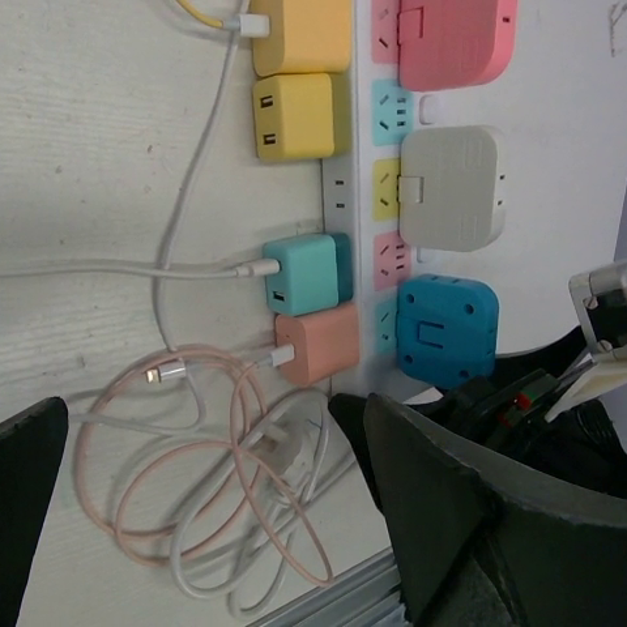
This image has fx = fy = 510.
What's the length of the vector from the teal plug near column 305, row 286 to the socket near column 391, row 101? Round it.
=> 4 in
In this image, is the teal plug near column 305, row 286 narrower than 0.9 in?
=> No
